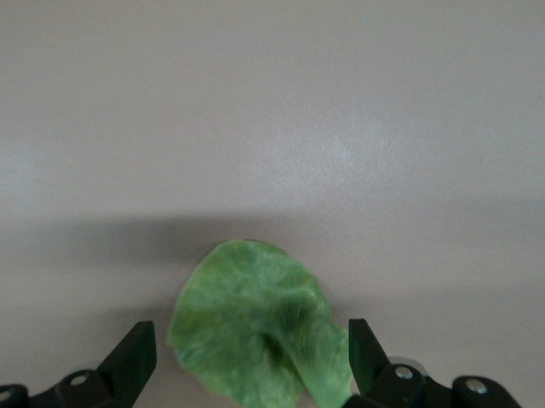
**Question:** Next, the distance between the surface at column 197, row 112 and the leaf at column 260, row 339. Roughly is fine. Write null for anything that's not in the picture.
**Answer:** 0.15 meters

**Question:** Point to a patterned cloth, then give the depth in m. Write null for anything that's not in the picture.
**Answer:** null

